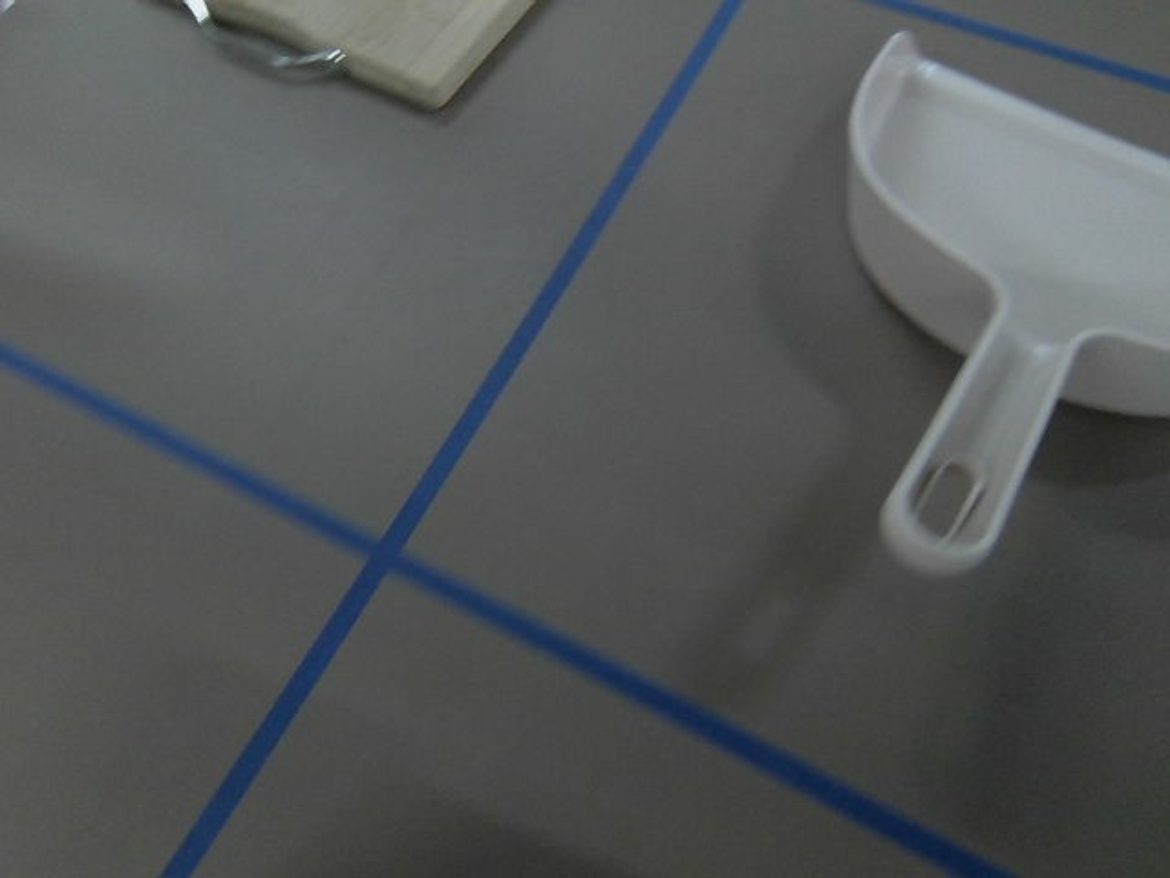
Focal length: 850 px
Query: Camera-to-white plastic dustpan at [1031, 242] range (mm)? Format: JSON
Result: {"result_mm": 394}
